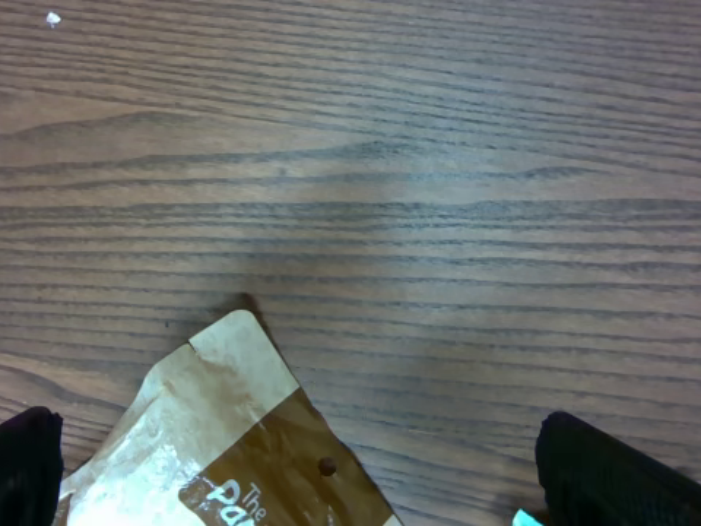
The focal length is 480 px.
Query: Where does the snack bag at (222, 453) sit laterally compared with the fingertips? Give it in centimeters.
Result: left by 3.5
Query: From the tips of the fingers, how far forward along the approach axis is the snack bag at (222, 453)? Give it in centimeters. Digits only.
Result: 6.4
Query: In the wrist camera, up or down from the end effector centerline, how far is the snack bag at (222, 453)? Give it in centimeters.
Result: down by 7.3
